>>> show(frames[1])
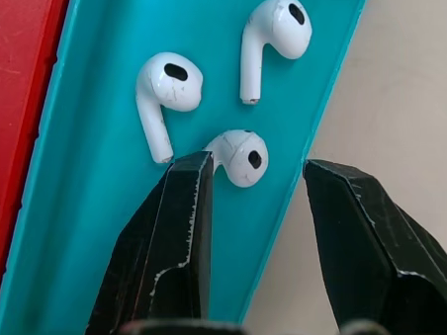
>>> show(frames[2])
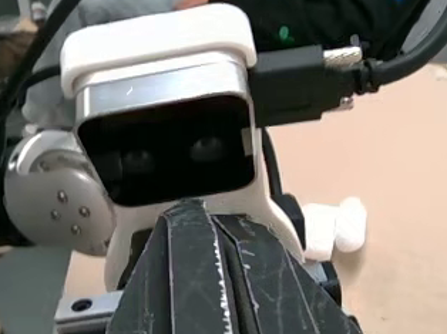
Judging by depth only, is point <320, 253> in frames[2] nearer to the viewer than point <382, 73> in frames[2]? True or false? false
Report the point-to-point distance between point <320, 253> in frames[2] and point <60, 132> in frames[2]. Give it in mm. 206
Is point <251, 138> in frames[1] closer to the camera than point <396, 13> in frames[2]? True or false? true
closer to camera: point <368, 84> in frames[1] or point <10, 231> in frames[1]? point <10, 231> in frames[1]
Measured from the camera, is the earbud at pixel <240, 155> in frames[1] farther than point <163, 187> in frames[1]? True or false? true
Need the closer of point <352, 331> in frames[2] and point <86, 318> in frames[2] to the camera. point <352, 331> in frames[2]
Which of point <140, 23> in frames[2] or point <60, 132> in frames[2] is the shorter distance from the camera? point <140, 23> in frames[2]
